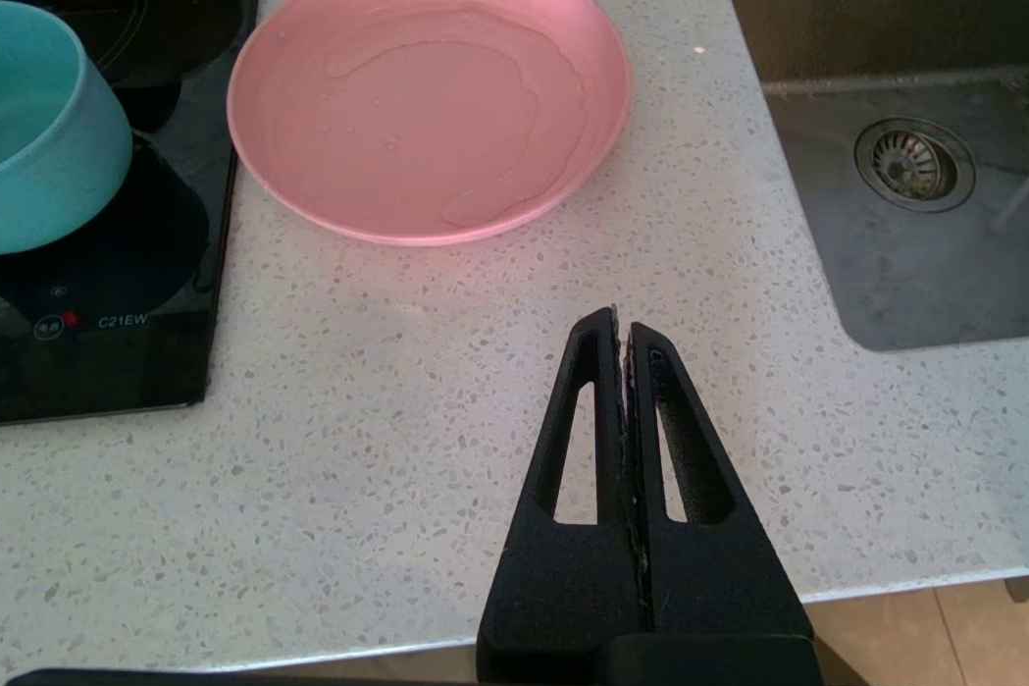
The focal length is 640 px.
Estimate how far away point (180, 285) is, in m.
0.303
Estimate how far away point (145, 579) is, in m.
0.250
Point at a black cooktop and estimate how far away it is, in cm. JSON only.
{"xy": [72, 324], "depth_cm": 29.1}
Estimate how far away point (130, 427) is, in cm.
27.6
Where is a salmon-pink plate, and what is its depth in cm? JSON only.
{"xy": [429, 113], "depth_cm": 35.2}
